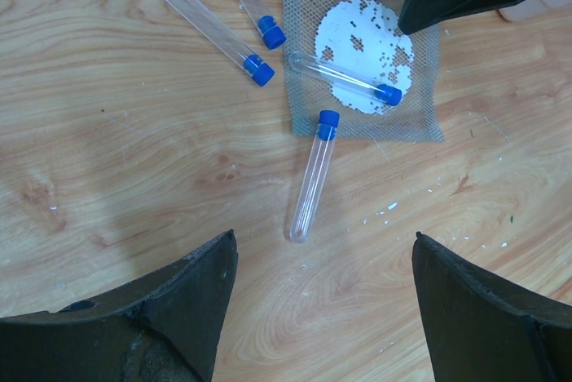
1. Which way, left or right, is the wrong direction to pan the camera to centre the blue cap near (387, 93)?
left
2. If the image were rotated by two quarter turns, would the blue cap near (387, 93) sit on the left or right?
left
